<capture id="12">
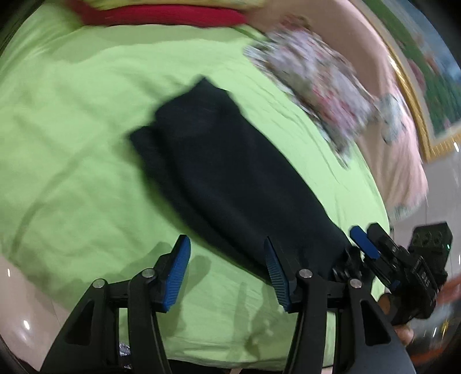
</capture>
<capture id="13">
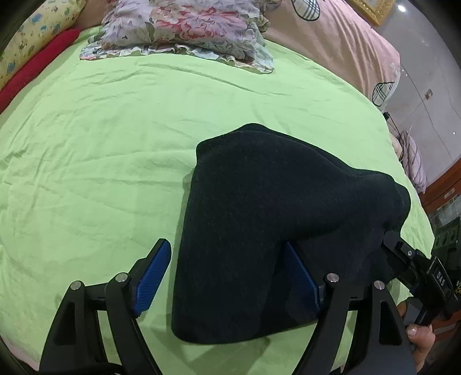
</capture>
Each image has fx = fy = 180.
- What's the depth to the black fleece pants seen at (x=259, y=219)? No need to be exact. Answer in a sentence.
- The depth is 0.11 m.
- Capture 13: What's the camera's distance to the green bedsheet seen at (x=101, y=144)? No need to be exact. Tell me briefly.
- Around 0.16 m.
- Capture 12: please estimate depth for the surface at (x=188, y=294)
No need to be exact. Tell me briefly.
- About 0.12 m.
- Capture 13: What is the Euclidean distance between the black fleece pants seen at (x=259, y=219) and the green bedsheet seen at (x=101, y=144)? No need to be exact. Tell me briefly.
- Estimated: 0.18 m.
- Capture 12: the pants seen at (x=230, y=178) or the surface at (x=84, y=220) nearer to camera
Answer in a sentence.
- The nearer one is the surface at (x=84, y=220).
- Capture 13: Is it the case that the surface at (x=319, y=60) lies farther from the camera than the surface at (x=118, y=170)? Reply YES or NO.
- YES.
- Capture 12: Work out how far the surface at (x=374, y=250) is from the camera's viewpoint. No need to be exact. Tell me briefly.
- Maybe 0.16 m.
